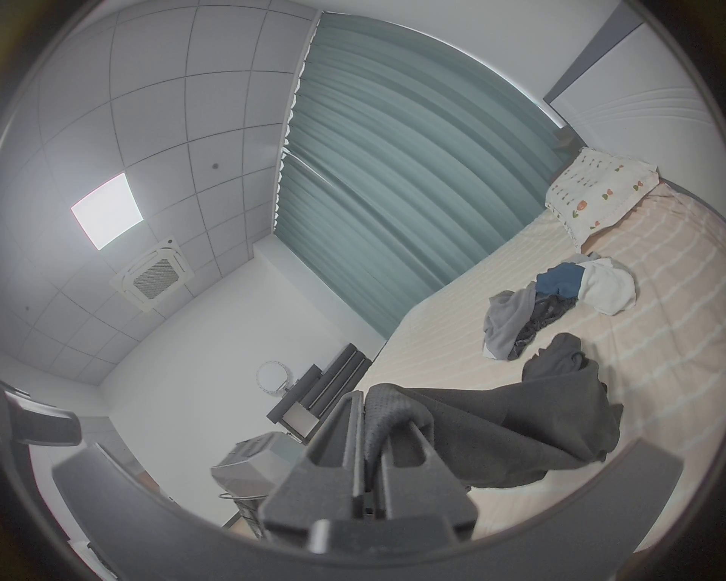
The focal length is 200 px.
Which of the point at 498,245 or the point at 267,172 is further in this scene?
the point at 267,172

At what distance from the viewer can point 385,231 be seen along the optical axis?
207.0cm

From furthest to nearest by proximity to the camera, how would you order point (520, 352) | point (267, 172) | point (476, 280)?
1. point (267, 172)
2. point (476, 280)
3. point (520, 352)

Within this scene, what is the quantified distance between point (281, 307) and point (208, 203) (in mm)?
1963

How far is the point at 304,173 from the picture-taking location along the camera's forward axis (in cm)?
217.6

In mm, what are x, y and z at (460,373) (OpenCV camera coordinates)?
(366, 307, 650)

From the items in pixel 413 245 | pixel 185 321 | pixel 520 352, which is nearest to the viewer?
pixel 520 352

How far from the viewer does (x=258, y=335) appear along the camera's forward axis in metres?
2.908

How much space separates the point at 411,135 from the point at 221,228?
2.592 metres

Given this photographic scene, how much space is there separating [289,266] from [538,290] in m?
3.358

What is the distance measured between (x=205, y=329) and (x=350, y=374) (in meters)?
2.474

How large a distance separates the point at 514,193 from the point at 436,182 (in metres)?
0.632

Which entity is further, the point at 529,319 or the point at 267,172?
the point at 267,172

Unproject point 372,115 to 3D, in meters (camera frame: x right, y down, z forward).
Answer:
(0.088, -1.534, 1.355)

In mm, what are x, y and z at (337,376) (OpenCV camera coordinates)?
(-371, 1288, 2782)

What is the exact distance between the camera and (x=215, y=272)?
2.789 meters

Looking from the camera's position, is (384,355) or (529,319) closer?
(529,319)

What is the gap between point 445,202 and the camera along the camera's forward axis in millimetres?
1524

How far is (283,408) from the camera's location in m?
2.275

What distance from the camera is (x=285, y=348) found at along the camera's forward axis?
2974mm

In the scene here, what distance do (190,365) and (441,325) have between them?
353.4 centimetres

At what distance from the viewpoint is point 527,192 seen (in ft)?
3.544

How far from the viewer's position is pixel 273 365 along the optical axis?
9.152ft
